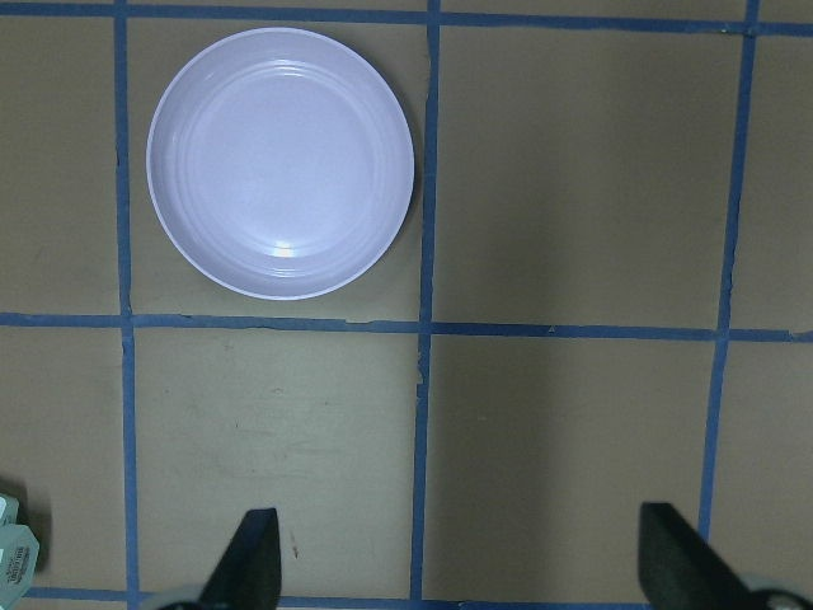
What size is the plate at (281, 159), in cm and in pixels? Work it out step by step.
Real size ≈ 20.2 cm
Edges: (280, 28), (280, 299)
Apparent size = 299 − 28 = 271 px
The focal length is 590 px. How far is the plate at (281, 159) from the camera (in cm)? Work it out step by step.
Depth = focal length × real size ÷ apparent size = 590 × 20.2 ÷ 271 = 44.0 cm
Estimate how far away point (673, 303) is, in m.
0.481
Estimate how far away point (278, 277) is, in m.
0.465
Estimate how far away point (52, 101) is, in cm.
46.3
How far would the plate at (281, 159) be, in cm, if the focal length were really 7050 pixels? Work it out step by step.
Depth = focal length × real size ÷ apparent size = 7050 × 20.2 ÷ 271 = 525.5 cm
